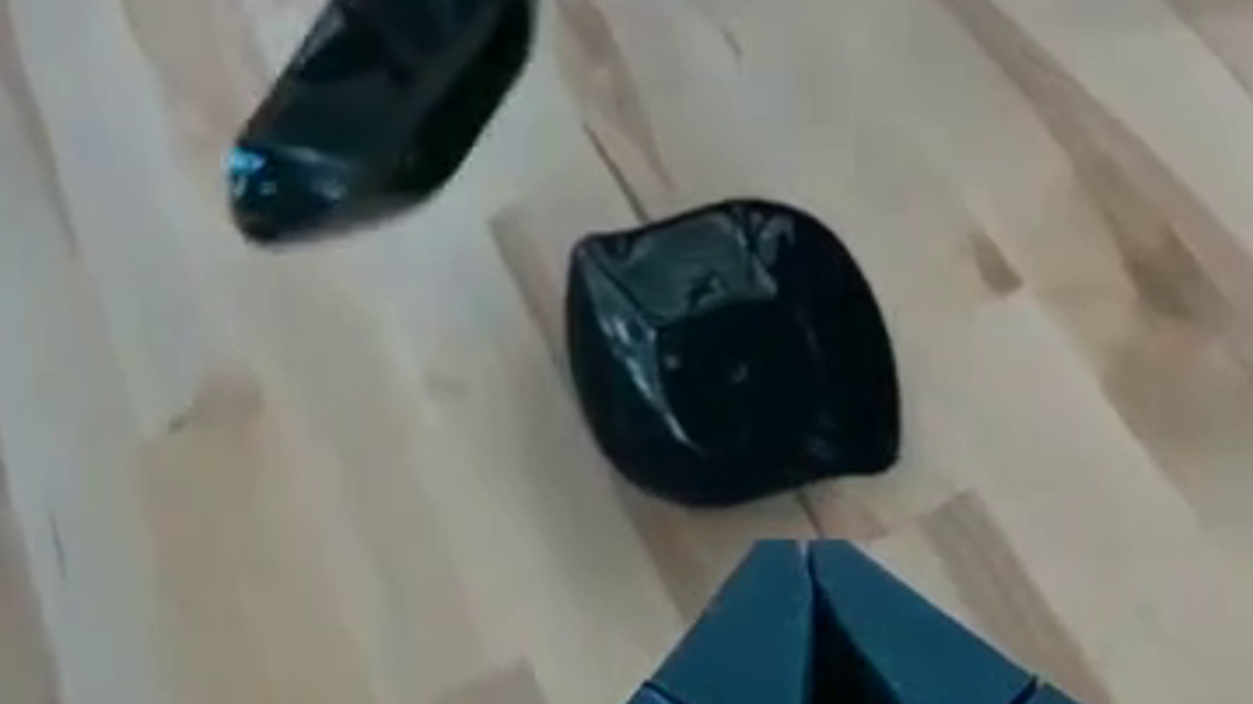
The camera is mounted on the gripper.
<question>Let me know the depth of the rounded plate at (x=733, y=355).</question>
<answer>around 30.8 cm</answer>
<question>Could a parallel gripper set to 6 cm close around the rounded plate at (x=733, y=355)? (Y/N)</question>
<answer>N</answer>
